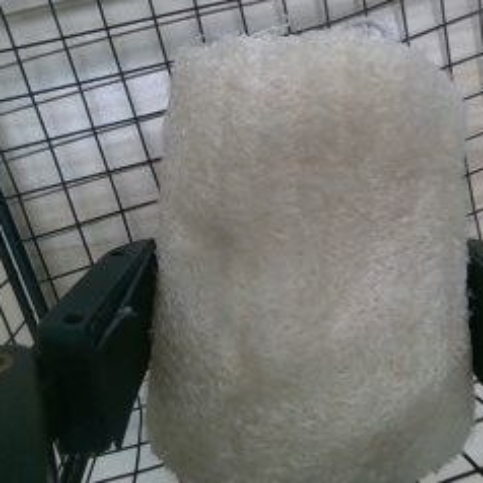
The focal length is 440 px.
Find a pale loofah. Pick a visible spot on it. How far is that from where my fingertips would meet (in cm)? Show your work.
Where the fingertips would meet: pixel (301, 264), depth ≈ 11.2 cm
Pale loofah: pixel (311, 386), depth ≈ 7.1 cm
Ahead = object depth − fingertip depth = 7.1 − 11.2 = -4.1 cm
Right of the fingertips ≈ -0.2 cm
Down from the fingertips ≈ 1.7 cm
Straight-line distance = √(ahead² + right² + down²) = √((-4.1)² + (-0.2)² + 1.7²) = 4.4 cm
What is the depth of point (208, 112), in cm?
7.4
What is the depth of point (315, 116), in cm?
7.0
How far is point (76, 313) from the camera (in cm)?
6.6
